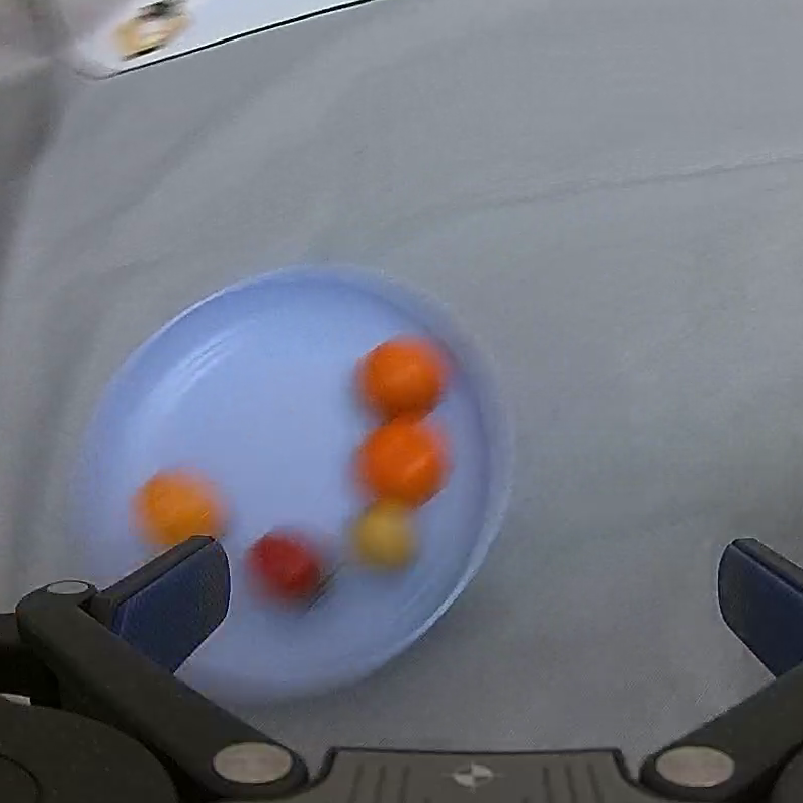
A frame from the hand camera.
Input: Does the small orange fruit at (401, 464) measure over 50 millimetres across? Answer in JSON.
Output: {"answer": false}
Input: Measured against the light blue plate at (238, 391), does the small orange fruit at (401, 464) sit left or right in the frame? Answer in JSON.
Output: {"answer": "right"}
Input: Judging by the image, which way, down or up, should the light blue plate at (238, 391) go to reach the red fruit at (284, 560)? Answer in JSON.
Output: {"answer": "down"}
